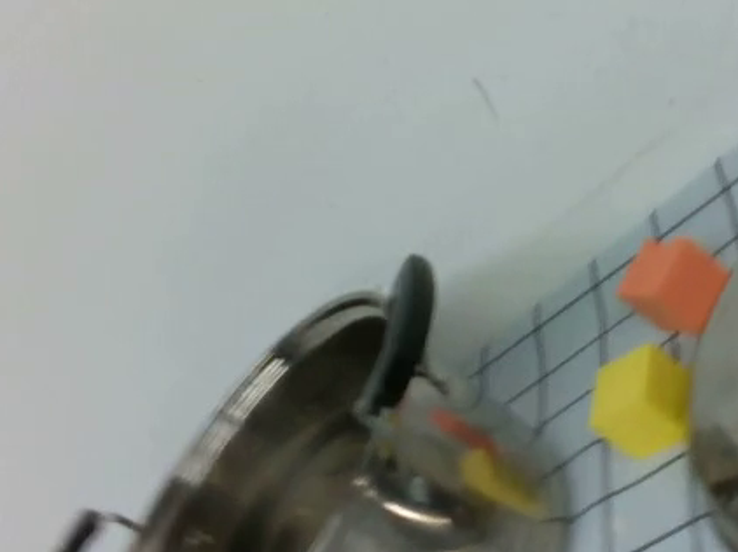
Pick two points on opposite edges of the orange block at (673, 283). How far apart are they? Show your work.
Actual span ≈ 4.7 cm
Edge pixels: (653, 322), (695, 242)
Apparent span = √((695 - 653)² + (322 - 242)²) = 90 px
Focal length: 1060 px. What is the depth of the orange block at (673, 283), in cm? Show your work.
Distance from the camera = focal length × actual span / apparent span = 1060 × 4.7 / 90 = 55.4 cm
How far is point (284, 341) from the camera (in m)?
0.59
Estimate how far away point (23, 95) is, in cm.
56.7
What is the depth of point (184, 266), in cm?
64.3
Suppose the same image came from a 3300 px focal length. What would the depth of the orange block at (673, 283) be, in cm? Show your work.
Distance from the camera = focal length × actual span / apparent span = 3300 × 4.7 / 90 = 172.3 cm
